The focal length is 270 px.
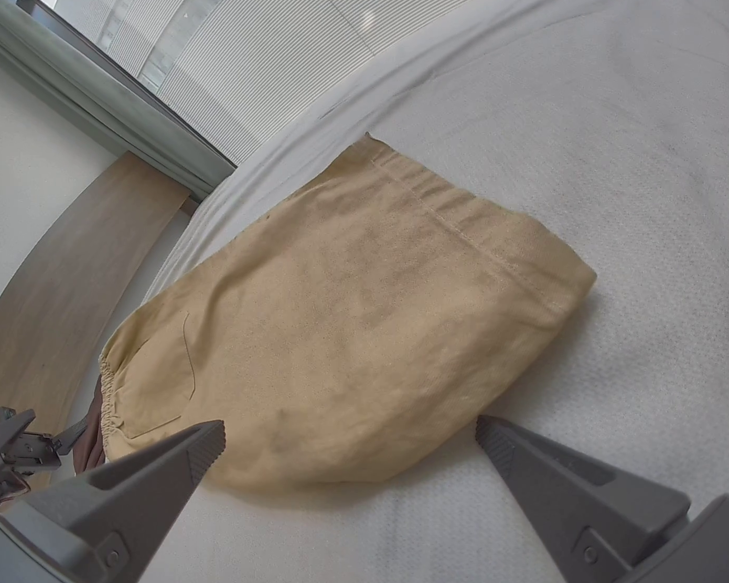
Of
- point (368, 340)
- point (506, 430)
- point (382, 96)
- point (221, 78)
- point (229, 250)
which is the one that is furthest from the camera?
point (221, 78)

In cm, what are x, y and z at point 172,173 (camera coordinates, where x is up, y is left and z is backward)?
(55.8, 90.4, -104.4)

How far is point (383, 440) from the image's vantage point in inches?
3.47

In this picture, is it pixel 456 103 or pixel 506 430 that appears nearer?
pixel 506 430

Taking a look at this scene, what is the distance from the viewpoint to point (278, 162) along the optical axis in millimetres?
481

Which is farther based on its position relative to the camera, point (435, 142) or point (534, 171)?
point (435, 142)

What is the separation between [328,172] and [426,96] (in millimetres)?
138

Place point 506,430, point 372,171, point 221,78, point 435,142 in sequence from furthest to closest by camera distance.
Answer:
point 221,78
point 372,171
point 435,142
point 506,430

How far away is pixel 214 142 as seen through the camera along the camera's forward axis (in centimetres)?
109.9

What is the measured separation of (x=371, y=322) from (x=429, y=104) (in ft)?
0.78

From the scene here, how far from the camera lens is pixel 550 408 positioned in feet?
0.23

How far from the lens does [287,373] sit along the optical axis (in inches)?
5.40

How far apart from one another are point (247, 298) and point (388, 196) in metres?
0.14

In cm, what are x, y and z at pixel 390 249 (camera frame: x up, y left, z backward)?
(2.3, -1.4, -14.6)

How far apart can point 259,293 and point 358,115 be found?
0.988 feet

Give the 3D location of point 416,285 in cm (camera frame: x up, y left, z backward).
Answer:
(0.2, -2.4, -12.2)

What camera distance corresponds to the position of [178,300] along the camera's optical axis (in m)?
0.29

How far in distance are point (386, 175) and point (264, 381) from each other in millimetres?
167

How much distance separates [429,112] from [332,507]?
11.82 inches

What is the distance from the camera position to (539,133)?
13.0cm

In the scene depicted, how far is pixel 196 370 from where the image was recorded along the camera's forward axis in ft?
0.73

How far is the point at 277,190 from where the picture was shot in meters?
0.39
